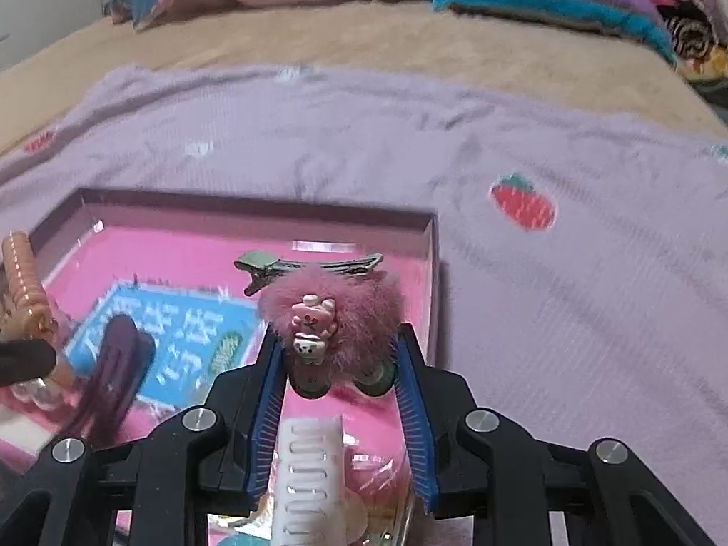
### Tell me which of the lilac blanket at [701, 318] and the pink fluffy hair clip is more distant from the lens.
The lilac blanket.

